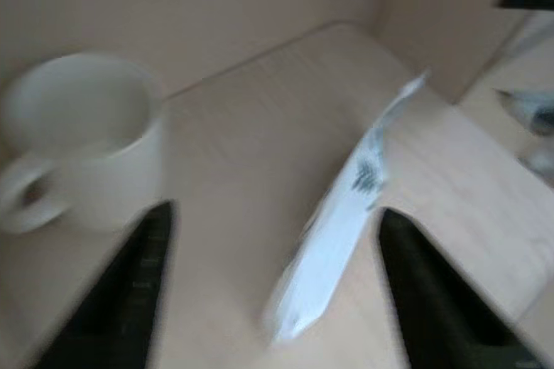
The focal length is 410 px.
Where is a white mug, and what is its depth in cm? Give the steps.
Position in the image: (81, 106)
Edge pixels: (72, 54), (72, 220)
Size in pixels = 220 - 54 = 166 px
Actual size ≈ 11.2 cm
Distance from the camera = focal length * actual size / size in pixels = 410 * 11.2 / 166 = 27.7 cm
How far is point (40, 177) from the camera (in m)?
0.248
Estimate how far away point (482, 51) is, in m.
0.391
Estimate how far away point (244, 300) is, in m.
0.310
